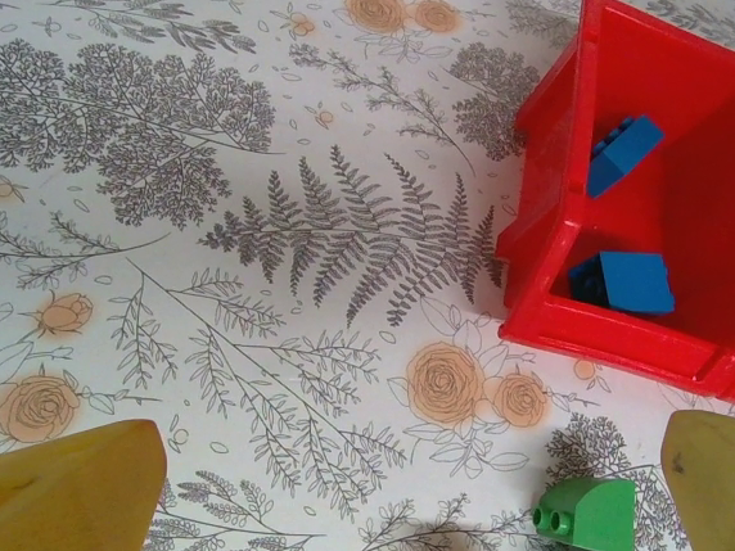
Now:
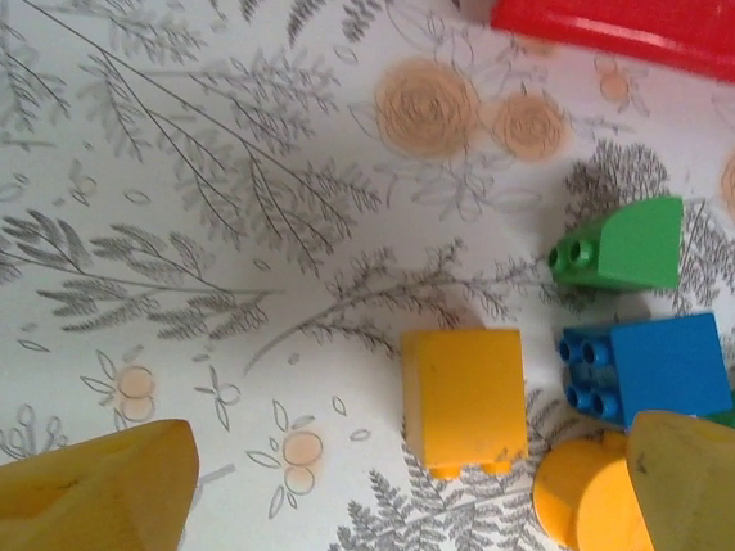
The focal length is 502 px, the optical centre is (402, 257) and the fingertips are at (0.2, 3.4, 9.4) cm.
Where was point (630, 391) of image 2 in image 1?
out of view
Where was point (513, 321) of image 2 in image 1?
out of view
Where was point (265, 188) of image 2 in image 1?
[318, 444]
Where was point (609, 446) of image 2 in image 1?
out of view
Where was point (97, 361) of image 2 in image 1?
out of view
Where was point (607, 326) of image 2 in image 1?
out of view
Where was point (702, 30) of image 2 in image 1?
[647, 352]
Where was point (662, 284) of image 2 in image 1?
out of view
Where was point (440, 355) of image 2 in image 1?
out of view
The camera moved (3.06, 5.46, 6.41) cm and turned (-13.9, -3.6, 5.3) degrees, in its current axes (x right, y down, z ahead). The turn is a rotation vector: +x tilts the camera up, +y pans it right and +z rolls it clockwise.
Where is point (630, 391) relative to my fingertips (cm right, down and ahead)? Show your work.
Match in image 1: out of view, so can't triangulate
Estimated depth ~ 15.4 cm
Right of the camera = (x - centre x) * depth / focal length = (630 - 402) * 15.4 / 502 = 7.0 cm
Down from the camera = (y - centre y) * depth / focal length = (391 - 257) * 15.4 / 502 = 4.1 cm
Offset = (right, down, depth) - fingertips = (7.0, 4.1, 15.4) - (0.2, 3.4, 9.4) = (6.8, 0.7, 6.0) cm
Between the fingers? no
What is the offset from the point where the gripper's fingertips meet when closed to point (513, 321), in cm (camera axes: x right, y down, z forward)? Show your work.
Match in image 1: out of view, so can't triangulate
Estimated depth ~ 18.4 cm
Right of the camera = (x - centre x) * depth / focal length = (513 - 402) * 18.4 / 502 = 4.1 cm
Down from the camera = (y - centre y) * depth / focal length = (321 - 257) * 18.4 / 502 = 2.3 cm
Offset = (right, down, depth) - fingertips = (4.1, 2.3, 18.4) - (0.2, 3.4, 9.4) = (3.9, -1.1, 9.0) cm
Between the fingers? no
